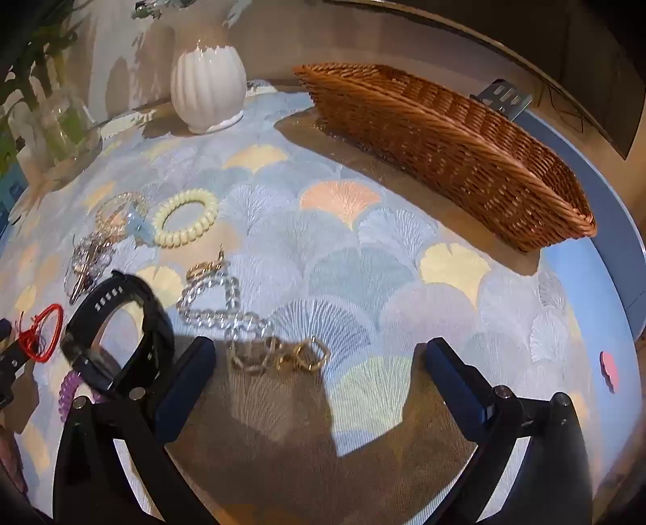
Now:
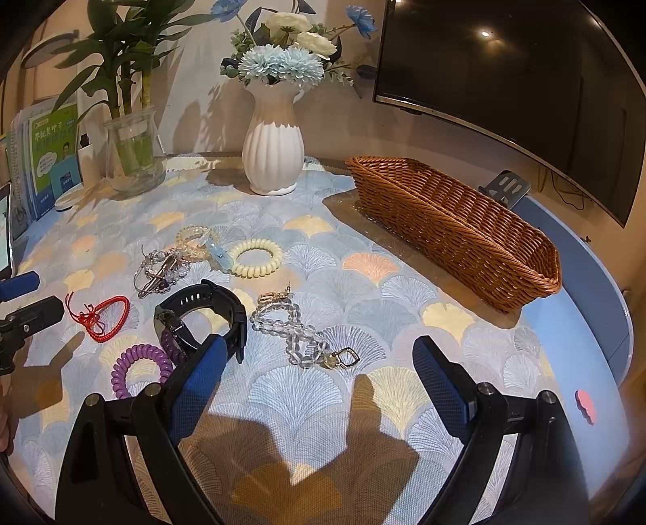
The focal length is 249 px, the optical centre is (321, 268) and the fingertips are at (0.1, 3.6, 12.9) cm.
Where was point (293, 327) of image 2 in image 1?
[228, 318]
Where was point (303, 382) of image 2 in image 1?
[253, 399]
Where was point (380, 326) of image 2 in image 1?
[360, 293]
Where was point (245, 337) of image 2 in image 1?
[166, 343]
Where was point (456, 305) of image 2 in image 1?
[463, 245]
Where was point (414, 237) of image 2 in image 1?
[397, 154]
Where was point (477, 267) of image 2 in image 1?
[488, 192]
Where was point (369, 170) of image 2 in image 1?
[325, 75]
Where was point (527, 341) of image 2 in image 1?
[553, 291]
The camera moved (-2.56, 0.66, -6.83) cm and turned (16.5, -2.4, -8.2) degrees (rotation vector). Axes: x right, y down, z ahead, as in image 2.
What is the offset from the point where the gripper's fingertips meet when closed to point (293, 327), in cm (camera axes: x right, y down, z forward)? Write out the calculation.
Same point in image 1: (228, 318)
Lens distortion: small
Corrected for the turn = (228, 318) rotated by (-16.5, 2.4, 8.2) degrees = (219, 383)
Parallax in x = 219 - 293 = -74 px
Pixels from centre = 219 - 321 = -102 px
Depth = (focal length · move right - pixels from centre · move ahead) / parallax = (249 · (-2.56) - (-102) · (-6.83)) / (-74) = (-637.44 - 696.66) / (-74) = -1334.1 / (-74) = 18.0 cm
Right of the camera ≈ -2.1 cm
Down from the camera ≈ 4.4 cm
From the fingertips = (right, down, depth) - fingertips = (-2.1, 4.4, 18.0) - (0.1, 3.6, 12.9) = (-2.2, 0.8, 5.1) cm
Between the fingers? no
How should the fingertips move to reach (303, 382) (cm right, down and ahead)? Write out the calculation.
Same point in image 1: (253, 399)
Lens distortion: noticeable, but triangulation still works here
Corrected for the turn = (253, 399) rotated by (-16.5, 2.4, 8.2) degrees = (223, 493)
Parallax in y = 493 - 382 = 111 px
Pixels from centre = 493 - 268 = 225 px
Depth = (focal length · move down - pixels from centre · move ahead) / parallax = (249 · 0.66 - 225 · (-6.83)) / 111 = (164.34 - (-1536.75)) / 111 = 1701.09 / 111 = 15.3 cm
Right of the camera ≈ -1.2 cm
Down from the camera ≈ 7.6 cm
From the fingertips = (right, down, depth) - fingertips = (-1.2, 7.6, 15.3) - (0.1, 3.6, 12.9) = (-1.3, 4.0, 2.4) cm
Between the fingers? no
